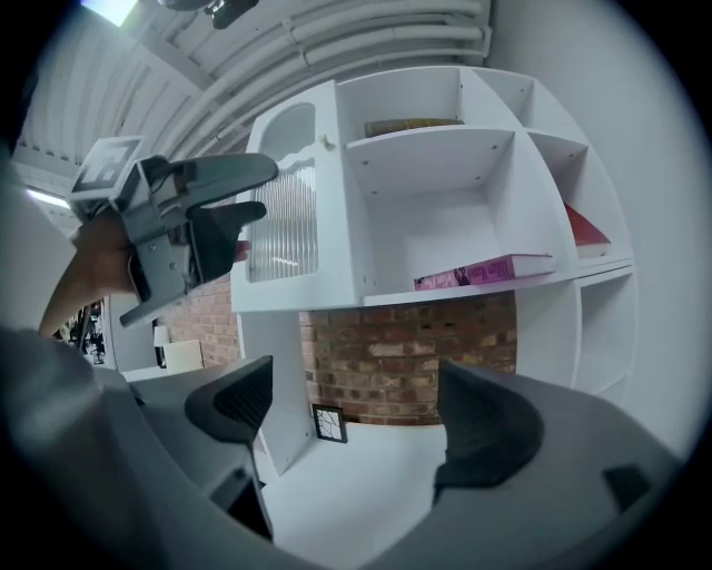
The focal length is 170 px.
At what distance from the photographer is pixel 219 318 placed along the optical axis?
0.804m

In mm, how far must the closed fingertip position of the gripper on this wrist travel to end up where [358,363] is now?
523

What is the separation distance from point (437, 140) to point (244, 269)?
502 millimetres

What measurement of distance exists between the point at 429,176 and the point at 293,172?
1.163ft

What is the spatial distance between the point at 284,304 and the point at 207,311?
980 mm

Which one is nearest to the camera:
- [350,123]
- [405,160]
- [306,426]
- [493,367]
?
[405,160]

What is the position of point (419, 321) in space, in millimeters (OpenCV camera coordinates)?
(215, 134, 521)

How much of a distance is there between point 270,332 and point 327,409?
0.335 meters

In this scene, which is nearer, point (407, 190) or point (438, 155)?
point (438, 155)

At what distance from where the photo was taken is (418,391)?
0.501 m

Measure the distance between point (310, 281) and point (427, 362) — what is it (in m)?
0.476

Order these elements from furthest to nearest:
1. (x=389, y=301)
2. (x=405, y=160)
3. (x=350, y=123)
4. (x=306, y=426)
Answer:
(x=306, y=426) → (x=350, y=123) → (x=405, y=160) → (x=389, y=301)

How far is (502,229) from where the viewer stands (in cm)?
37.6

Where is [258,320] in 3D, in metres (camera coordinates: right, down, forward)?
(-0.246, 0.103, 0.396)

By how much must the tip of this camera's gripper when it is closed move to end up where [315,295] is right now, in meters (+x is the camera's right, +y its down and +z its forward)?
(-0.057, -0.028, 0.166)

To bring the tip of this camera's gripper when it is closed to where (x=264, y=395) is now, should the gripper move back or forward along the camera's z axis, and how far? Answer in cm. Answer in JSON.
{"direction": "back", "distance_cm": 3.7}

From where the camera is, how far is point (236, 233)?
0.156 m

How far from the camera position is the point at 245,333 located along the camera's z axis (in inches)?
13.73

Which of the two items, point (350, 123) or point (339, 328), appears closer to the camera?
point (350, 123)

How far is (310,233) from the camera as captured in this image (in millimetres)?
294

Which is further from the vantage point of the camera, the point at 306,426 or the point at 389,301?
the point at 306,426

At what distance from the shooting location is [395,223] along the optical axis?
0.499 meters

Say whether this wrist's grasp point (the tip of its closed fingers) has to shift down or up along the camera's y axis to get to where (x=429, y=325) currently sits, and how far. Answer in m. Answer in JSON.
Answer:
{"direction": "down", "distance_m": 0.095}

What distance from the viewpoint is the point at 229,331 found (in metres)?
0.771

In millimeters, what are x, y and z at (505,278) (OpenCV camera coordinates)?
(189, -2, 169)

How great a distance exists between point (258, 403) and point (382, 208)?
0.551 m

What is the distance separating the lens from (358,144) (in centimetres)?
29.3
